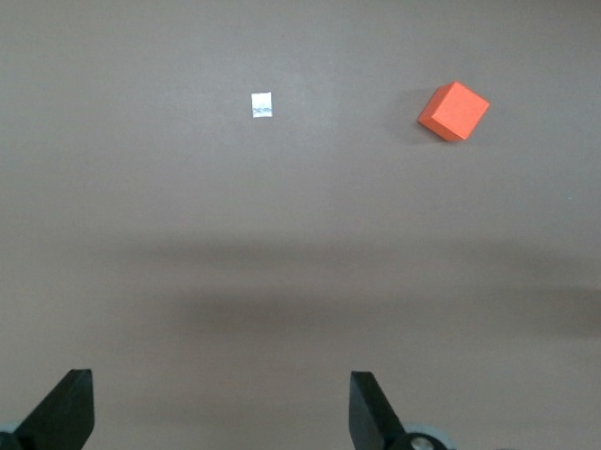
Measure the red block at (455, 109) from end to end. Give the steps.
Actual size ≈ 6.0 cm
Opposite edges: (438, 134), (469, 89)
Size in pixels = √((469 - 438)² + (134 - 89)²) = 55 px
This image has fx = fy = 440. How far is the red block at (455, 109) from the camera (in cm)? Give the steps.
Distance from the camera = focal length × actual size / size in pixels = 440 × 6.0 / 55 = 48.0 cm
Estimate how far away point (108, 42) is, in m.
0.54
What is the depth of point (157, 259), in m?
0.58
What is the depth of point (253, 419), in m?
0.61
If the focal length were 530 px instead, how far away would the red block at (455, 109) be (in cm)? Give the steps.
Distance from the camera = focal length × actual size / size in pixels = 530 × 6.0 / 55 = 57.8 cm
